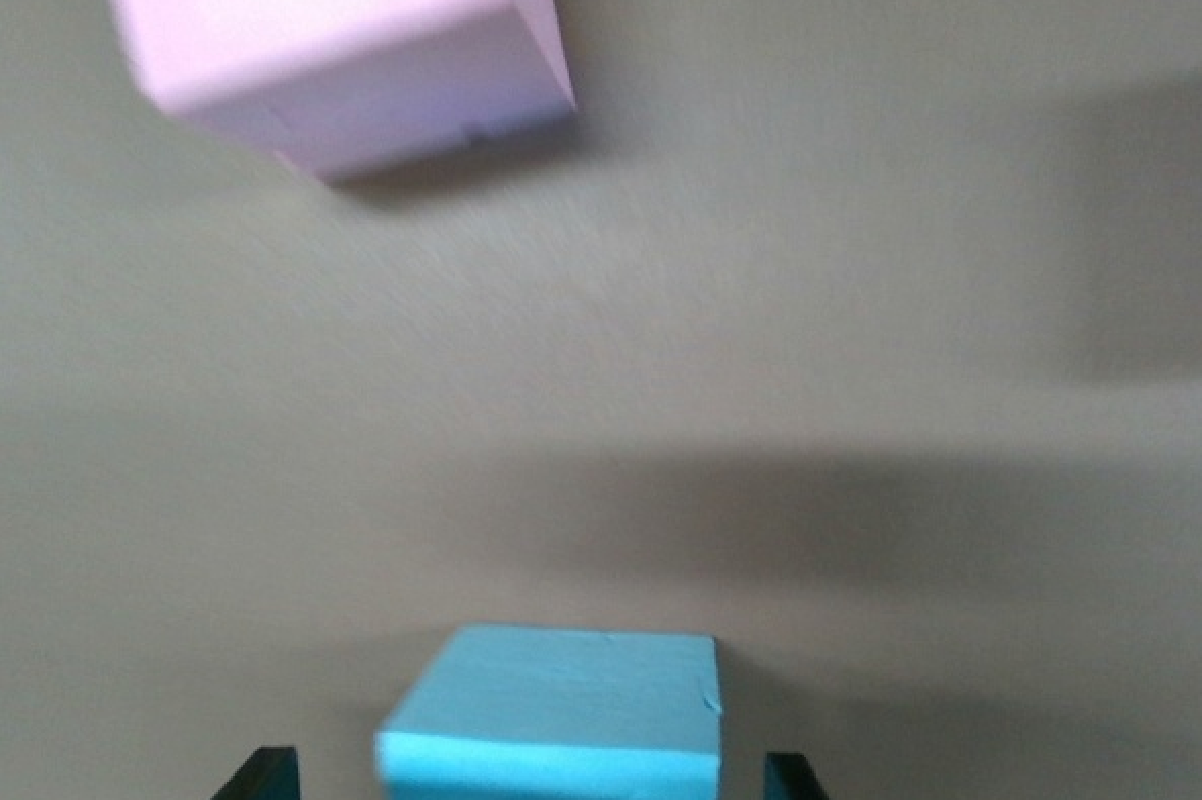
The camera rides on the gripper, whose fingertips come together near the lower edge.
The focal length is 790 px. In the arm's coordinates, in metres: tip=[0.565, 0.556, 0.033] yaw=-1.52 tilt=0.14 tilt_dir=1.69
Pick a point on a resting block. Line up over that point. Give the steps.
Resting block: at (552, 756)
Where the gripper would land: (538, 770)
Gap right in the picture ≈ 0.006 m
Gap up in the picture ≈ 0.011 m
Picture right, in the arm's axes = (cos(yaw), sin(yaw)) = (cos(-1.52), sin(-1.52)) = (0.051, -0.999)
Picture up, in the arm's axes = (-sin(yaw), cos(yaw)) = (0.999, 0.051)
Move = gap right · picture right + gap up · picture up = 0.006 · (0.051, -0.999) + 0.011 · (0.999, 0.051) = (0.011, -0.005) m
New position = tip + move = (0.565, 0.556) + (0.011, -0.005) = (0.576, 0.551) m
Distance to move = √(0.011² + (-0.005)²) = 0.012 m
Lined up before moving (within 0.02 m)? 0.012 < 0.02, so yes
